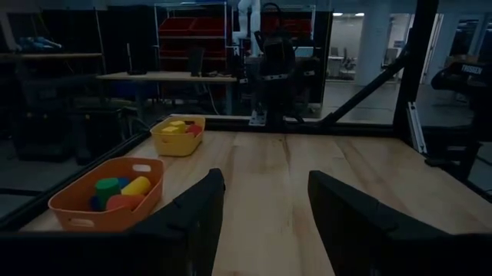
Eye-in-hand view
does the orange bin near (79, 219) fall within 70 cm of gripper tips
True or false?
true

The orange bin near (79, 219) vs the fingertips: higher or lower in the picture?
lower

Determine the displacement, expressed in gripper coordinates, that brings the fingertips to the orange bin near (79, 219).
21.1 cm left / 13.4 cm down / 14.7 cm forward

